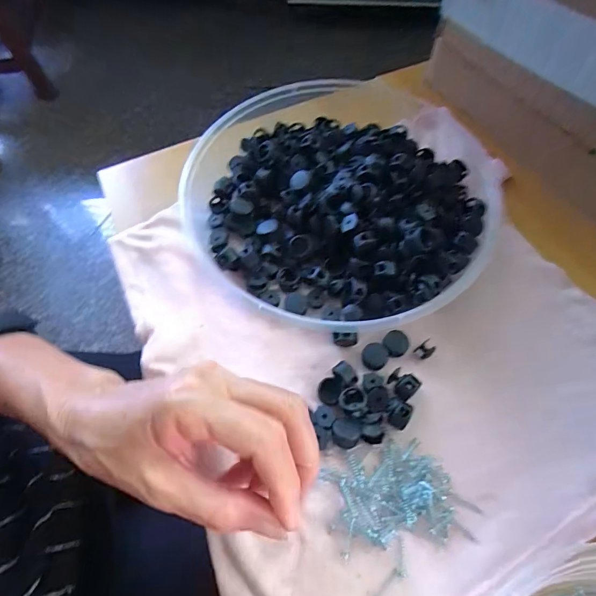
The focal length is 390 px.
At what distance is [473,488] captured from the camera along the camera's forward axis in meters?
0.230

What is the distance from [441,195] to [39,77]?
1.336 metres

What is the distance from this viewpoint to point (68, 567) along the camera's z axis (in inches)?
11.65

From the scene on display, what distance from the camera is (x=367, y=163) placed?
11.37 inches

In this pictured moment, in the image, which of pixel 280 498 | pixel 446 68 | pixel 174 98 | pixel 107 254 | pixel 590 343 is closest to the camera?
pixel 280 498

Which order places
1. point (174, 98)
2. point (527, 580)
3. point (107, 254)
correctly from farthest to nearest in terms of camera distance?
point (174, 98) > point (107, 254) > point (527, 580)

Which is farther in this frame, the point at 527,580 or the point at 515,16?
the point at 515,16

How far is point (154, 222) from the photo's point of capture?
318 mm

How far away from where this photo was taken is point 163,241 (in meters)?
0.310

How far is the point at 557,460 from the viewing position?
23.5cm

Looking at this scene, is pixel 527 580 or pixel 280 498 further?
pixel 527 580

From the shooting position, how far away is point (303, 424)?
0.615 feet

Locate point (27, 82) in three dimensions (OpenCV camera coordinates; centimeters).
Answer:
(-77.1, -61.3, 110.4)

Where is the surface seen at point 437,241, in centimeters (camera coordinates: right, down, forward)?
(9.5, -3.8, 26.4)

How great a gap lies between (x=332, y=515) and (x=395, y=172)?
233 mm

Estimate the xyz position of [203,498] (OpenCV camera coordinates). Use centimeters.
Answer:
(-4.2, 9.0, 17.3)

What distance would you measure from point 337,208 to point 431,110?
15.7 cm

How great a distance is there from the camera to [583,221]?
31.4cm

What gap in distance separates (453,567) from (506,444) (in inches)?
3.06

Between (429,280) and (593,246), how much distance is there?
0.170 m

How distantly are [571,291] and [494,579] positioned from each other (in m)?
0.198

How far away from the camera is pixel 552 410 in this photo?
0.820 ft

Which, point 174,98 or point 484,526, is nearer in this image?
point 484,526
